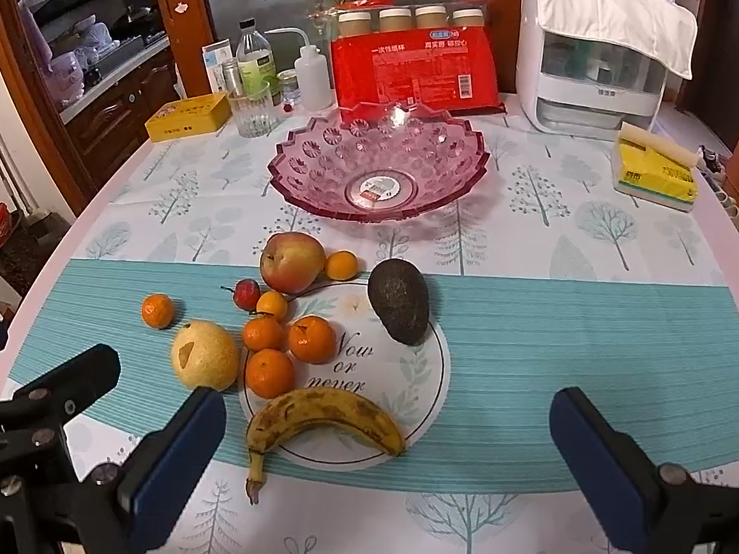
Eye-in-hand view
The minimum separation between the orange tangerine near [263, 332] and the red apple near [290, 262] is 36 mm.
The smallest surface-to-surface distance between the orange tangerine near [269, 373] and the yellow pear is 9 mm.
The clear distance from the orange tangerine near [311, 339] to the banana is 35 mm.
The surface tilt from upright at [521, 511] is 90°.
